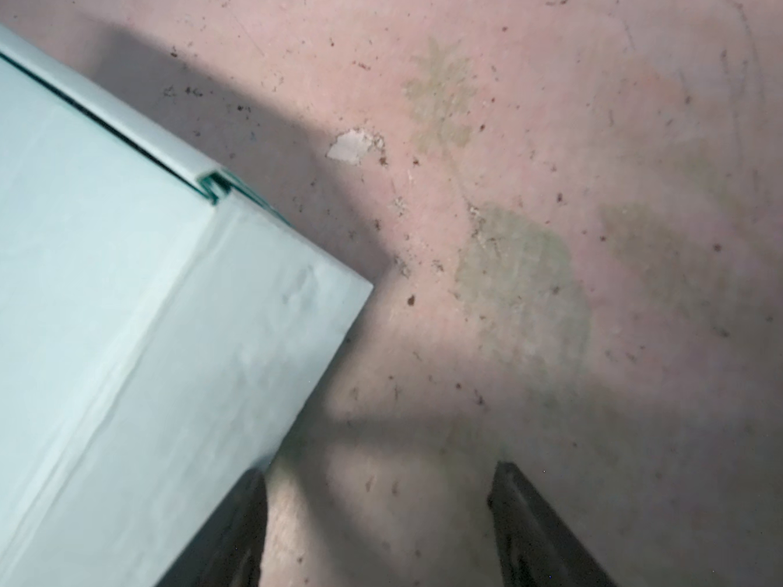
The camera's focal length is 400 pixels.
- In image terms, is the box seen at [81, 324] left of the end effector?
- yep
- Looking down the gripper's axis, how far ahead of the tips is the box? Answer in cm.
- about 1.0 cm
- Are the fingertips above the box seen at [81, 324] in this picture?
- nope
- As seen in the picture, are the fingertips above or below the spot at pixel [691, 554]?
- above
